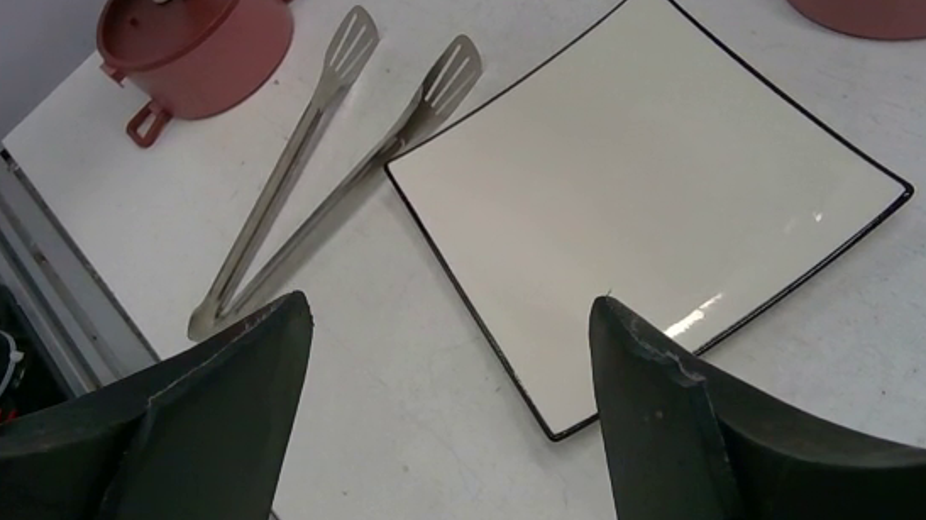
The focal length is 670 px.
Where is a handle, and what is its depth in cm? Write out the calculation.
Pixel: (149, 110)
Edges: (133, 140), (164, 109)
Span in the image = sqrt((164 - 133)^2 + (140 - 109)^2) = 44 px
Physical span: about 4.0 cm
Distance = focal length * physical span / span in the image = 670 * 4.0 / 44 = 60.9 cm
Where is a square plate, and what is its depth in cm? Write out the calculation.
Pixel: (642, 170)
Edges: (472, 311), (782, 92)
Span in the image = sqrt((782 - 472)^2 + (311 - 92)^2) = 380 px
Physical span: about 21.5 cm
Distance = focal length * physical span / span in the image = 670 * 21.5 / 380 = 37.9 cm
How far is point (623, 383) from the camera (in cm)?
12.0
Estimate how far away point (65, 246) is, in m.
0.56
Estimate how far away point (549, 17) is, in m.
0.48
